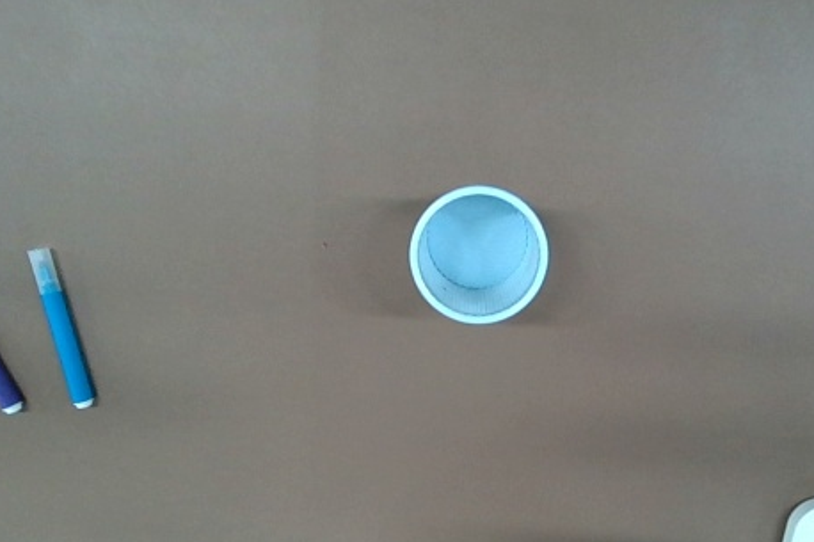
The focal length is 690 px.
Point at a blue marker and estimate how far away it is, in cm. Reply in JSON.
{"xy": [55, 302], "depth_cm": 54.5}
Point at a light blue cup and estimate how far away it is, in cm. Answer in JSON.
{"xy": [477, 249], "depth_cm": 53.8}
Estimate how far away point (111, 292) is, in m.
0.55
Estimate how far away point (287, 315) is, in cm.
55.6
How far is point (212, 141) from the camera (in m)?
0.52
